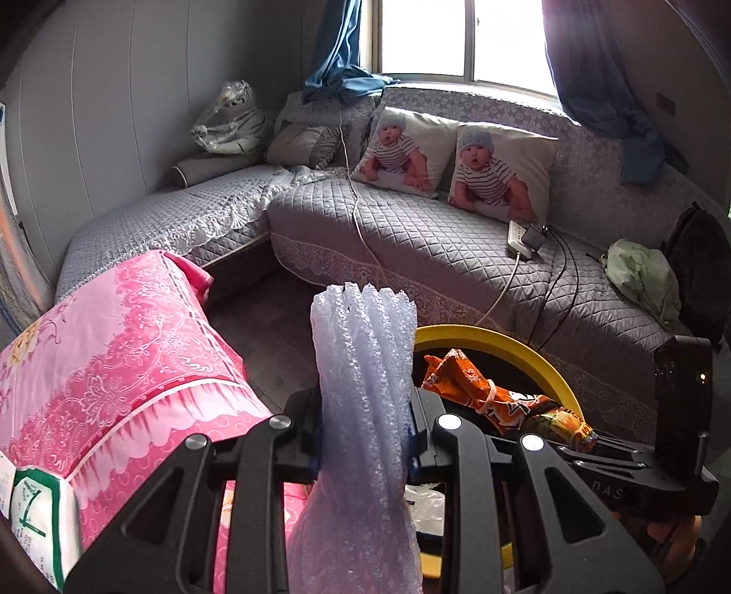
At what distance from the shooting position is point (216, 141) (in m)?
1.319

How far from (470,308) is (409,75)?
1.663 meters

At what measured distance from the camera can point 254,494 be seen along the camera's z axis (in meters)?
0.046

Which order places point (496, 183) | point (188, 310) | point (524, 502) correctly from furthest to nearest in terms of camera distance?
point (496, 183)
point (188, 310)
point (524, 502)

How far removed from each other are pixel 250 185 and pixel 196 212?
33.8cm

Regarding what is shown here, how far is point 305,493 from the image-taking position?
0.612 feet

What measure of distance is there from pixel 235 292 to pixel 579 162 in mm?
1535

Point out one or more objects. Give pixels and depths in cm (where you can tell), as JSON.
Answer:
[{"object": "pink worktop", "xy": [114, 343]}, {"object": "green-and-white pack", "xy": [37, 512]}, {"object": "foam sleeve", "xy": [366, 398], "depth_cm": 7.6}]

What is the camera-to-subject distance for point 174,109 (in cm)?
116.1

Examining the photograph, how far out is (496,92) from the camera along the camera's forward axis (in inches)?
39.70

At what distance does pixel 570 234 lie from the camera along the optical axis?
87.2 cm

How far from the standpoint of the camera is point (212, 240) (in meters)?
0.893

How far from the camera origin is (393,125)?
40.89 inches

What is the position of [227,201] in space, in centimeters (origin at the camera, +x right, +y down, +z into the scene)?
(-55.7, -38.6, 99.0)

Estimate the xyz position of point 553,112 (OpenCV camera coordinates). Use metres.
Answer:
(0.787, -0.772, 0.783)

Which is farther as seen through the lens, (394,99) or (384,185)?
(394,99)

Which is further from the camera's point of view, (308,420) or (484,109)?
(484,109)

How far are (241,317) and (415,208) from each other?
80.6 cm
